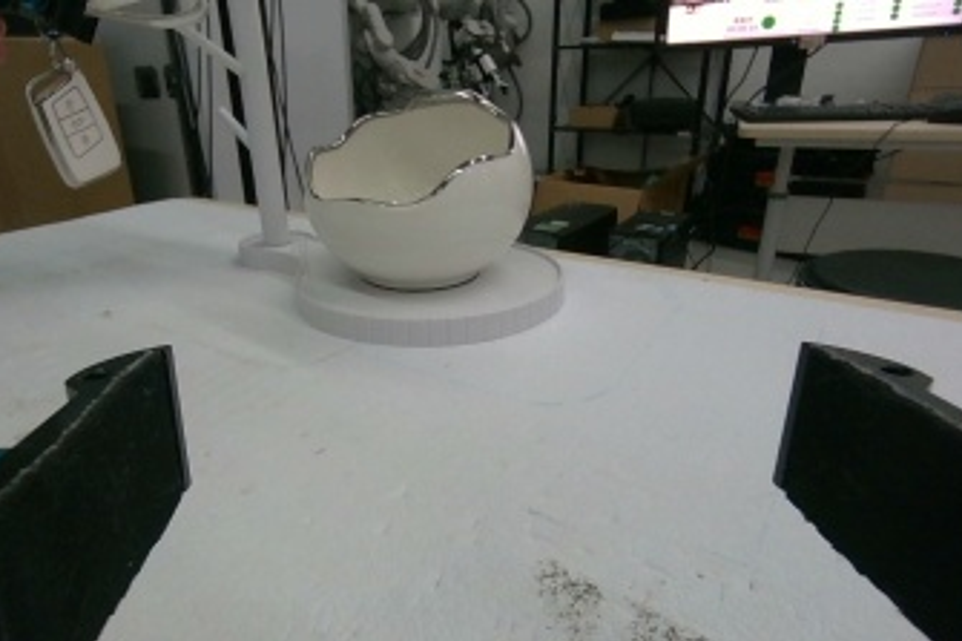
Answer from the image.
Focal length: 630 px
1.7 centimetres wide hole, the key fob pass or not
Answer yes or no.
no

